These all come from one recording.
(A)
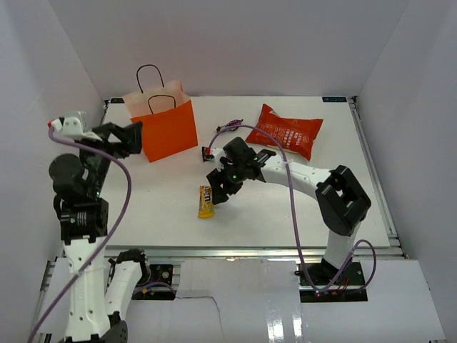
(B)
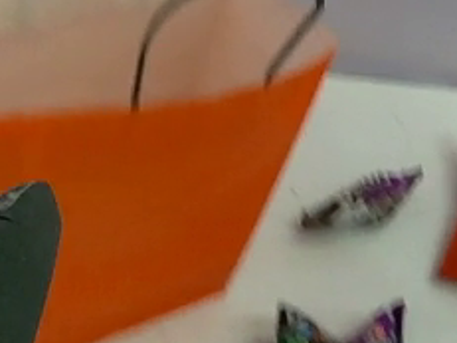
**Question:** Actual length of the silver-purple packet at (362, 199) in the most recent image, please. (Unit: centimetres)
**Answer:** around 11.7 centimetres

